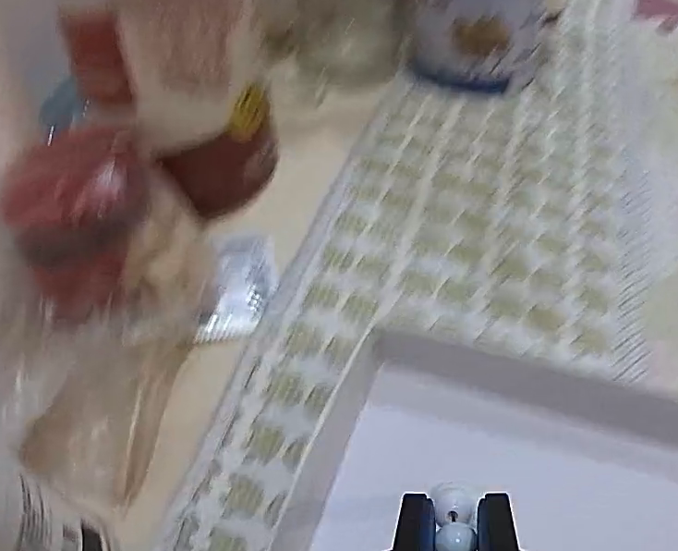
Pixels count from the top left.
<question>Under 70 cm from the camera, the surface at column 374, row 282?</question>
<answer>yes</answer>
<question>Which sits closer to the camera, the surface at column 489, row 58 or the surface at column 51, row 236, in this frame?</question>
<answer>Closer: the surface at column 51, row 236</answer>
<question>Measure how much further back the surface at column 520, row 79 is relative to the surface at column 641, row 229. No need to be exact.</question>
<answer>By about 9 cm.</answer>
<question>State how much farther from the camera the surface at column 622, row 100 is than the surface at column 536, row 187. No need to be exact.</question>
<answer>6 cm.</answer>
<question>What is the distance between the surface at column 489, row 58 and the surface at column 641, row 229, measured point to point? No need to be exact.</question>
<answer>My estimate is 16 cm.</answer>
